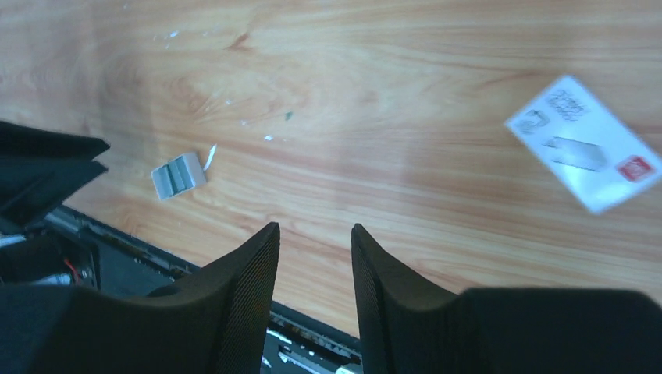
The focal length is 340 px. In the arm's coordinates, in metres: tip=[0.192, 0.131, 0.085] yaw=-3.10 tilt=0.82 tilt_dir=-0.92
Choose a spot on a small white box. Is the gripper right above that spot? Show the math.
Small white box: pixel (603, 163)
Where the gripper would land: (379, 193)
Gap right in the picture ≈ 0.104 m
Gap up in the picture ≈ 0.031 m
Picture right, in the arm's axes = (cos(yaw), sin(yaw)) = (cos(-3.10), sin(-3.10)) = (-0.999, -0.042)
Picture up, in the arm's axes = (-sin(yaw), cos(yaw)) = (0.042, -0.999)
Move = gap right × picture right + gap up × picture up = 0.104 × (-0.999, -0.042) + 0.031 × (0.042, -0.999) = (-0.103, -0.035) m
Target = tip + move = (0.192, 0.131) + (-0.103, -0.035) = (0.089, 0.096) m
Length of the move = √((-0.103)² + (-0.035)²) = 0.109 m
Lined up (within 0.02 m)? 0.109 ≥ 0.02, so no
